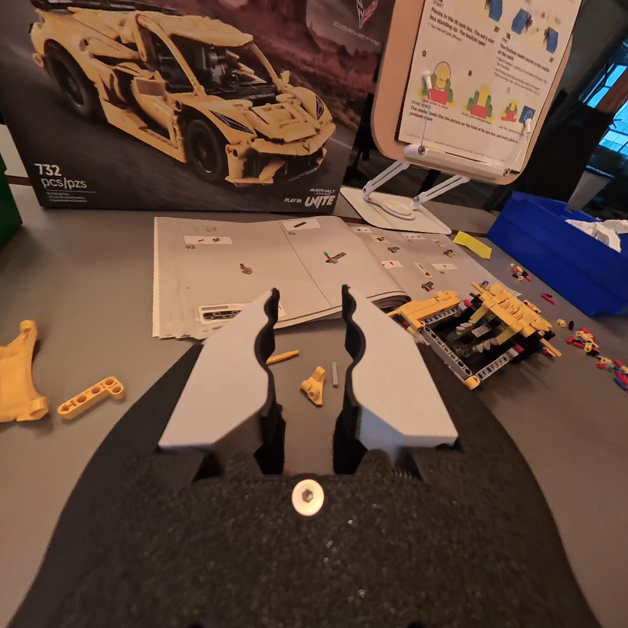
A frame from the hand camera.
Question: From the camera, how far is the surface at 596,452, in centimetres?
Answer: 25.4 centimetres

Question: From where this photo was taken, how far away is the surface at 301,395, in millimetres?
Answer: 212 millimetres

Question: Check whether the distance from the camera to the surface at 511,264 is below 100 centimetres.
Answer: Yes

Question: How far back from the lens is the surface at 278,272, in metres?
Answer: 0.305 metres

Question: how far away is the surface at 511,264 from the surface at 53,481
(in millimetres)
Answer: 687 millimetres

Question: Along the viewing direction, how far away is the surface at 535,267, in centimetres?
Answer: 53.2 centimetres

